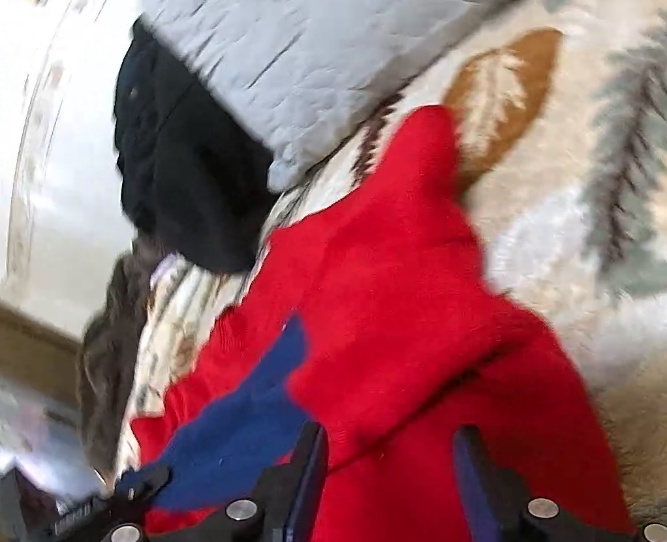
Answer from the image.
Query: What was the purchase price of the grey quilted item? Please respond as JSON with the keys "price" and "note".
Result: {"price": null, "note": "The price cannot be determined from the photo."}
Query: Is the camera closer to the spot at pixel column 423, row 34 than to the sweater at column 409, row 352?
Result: no
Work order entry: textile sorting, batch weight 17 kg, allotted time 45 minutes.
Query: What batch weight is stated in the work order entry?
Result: The stated batch weight is 17 kg.
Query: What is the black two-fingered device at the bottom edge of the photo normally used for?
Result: Gripping and picking up objects.
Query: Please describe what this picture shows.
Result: A red garment with a blue section lies on a cream fabric with a leaf pattern, near a grey quilted item and dark fabric items, with a black gripper at the bottom edge.
